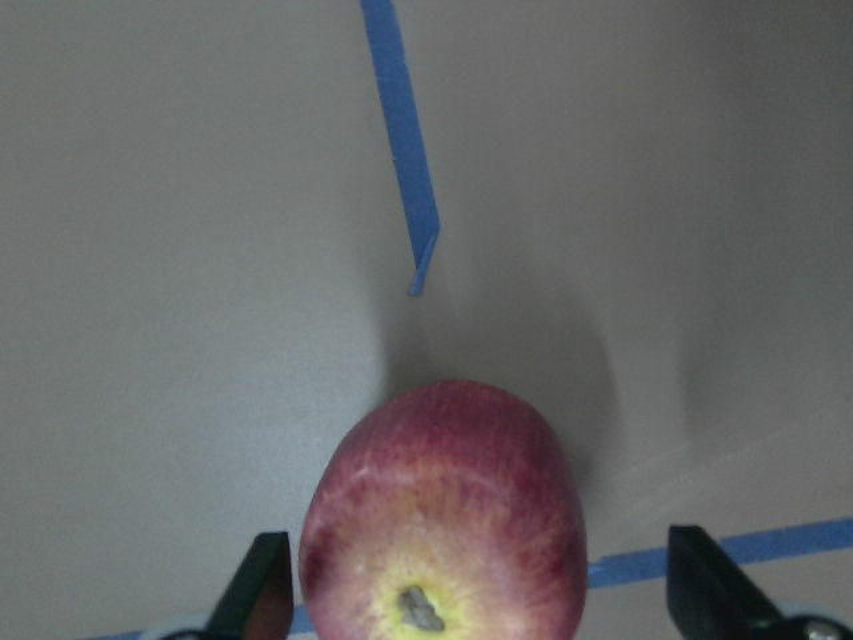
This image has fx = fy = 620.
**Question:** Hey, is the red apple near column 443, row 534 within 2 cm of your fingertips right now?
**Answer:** no

